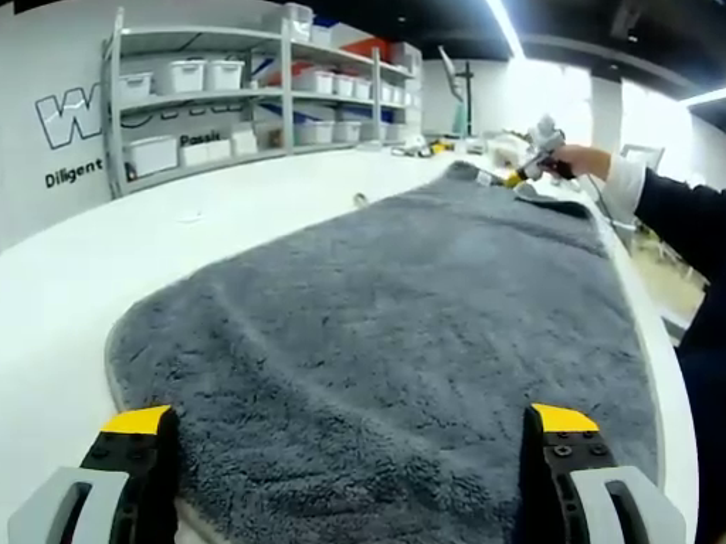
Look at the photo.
Q: how far is it the surface at (567, 95) to the surface at (308, 468)
In meters, please. Format: JSON
A: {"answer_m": 6.54}
Q: how far away is the surface at (309, 38) from the surface at (404, 526)
In meters, please. Format: JSON
A: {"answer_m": 3.42}
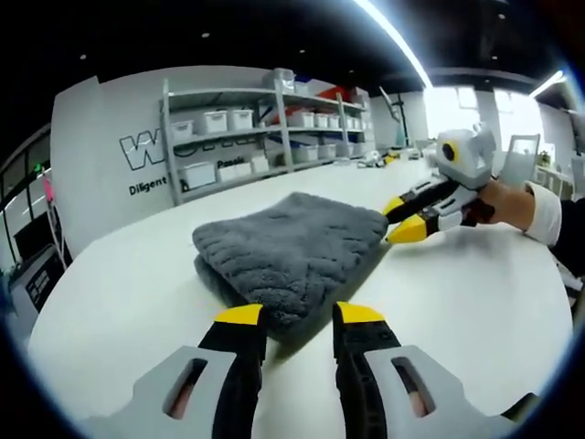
Q: how far is it the surface at (250, 351) to the surface at (344, 126)
In meters, please. Format: JSON
A: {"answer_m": 4.23}
Q: how far away is the surface at (324, 118) from the surface at (207, 171)
In meters, please. Format: JSON
A: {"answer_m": 2.45}
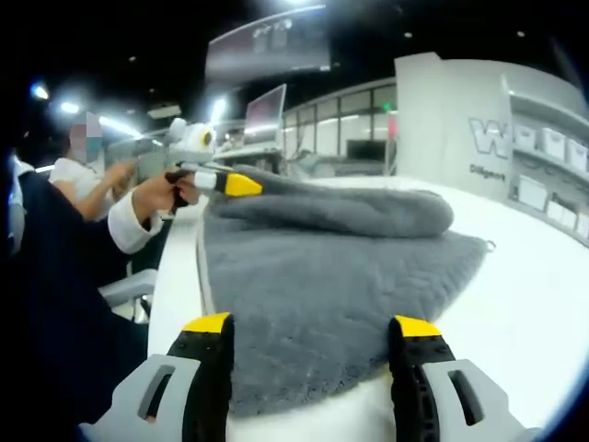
Q: how far is it the surface at (206, 85) to the surface at (271, 194)
In meters, please. Format: JSON
A: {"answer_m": 0.89}
Q: how far away is the surface at (187, 130) from the surface at (217, 261)
In meters, please. Format: JSON
A: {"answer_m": 0.22}
